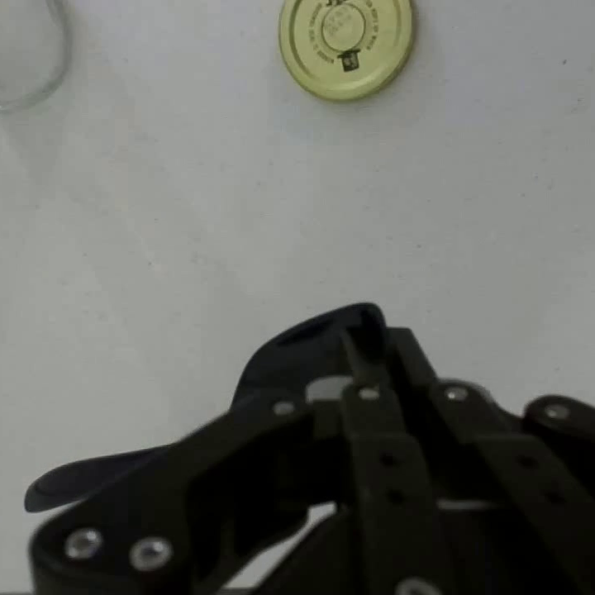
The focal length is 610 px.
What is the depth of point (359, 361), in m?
0.149
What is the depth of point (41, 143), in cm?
38.0
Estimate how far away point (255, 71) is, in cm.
33.0
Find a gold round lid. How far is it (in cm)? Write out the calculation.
Pixel: (345, 35)
Edges: (280, 50), (409, 50)
Size in the image = 409 − 280 = 129 px
True size ≈ 6.5 cm
Depth = focal length × true size / size in the image = 610 × 6.5 / 129 = 30.7 cm
